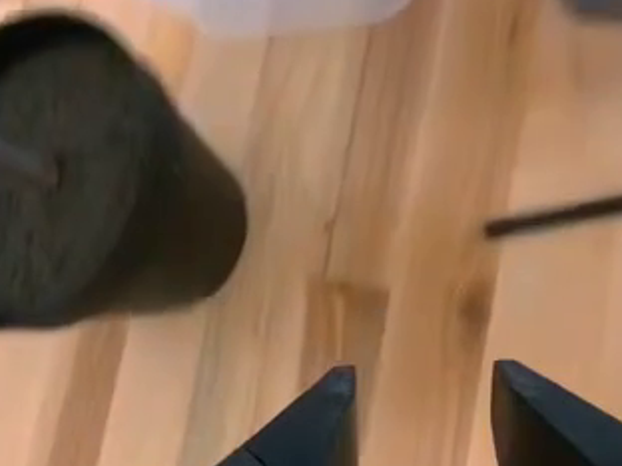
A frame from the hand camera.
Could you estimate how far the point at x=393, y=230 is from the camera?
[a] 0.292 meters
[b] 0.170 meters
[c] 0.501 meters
a
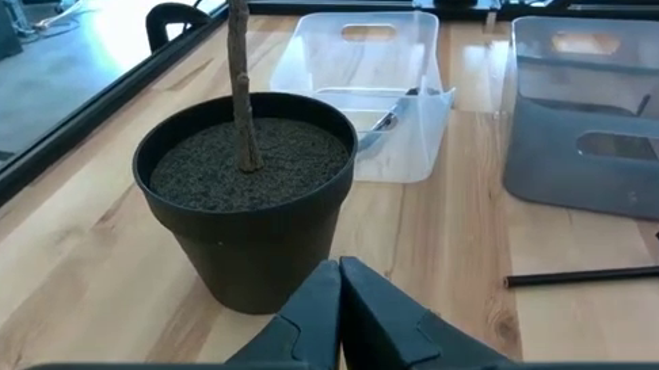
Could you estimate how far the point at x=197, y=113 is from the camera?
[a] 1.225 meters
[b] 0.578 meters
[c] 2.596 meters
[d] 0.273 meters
d
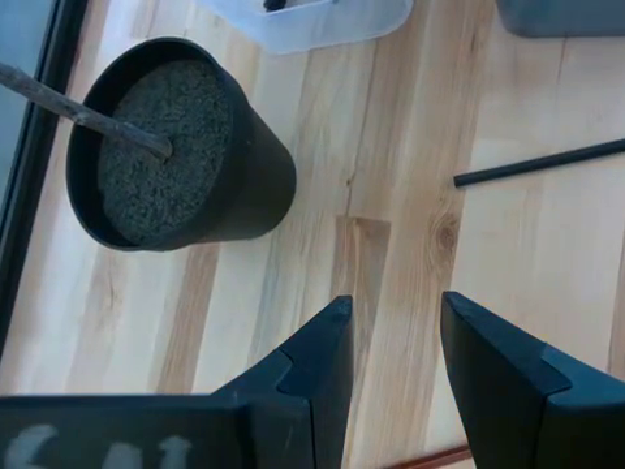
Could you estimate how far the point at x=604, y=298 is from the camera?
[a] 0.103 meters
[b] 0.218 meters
b
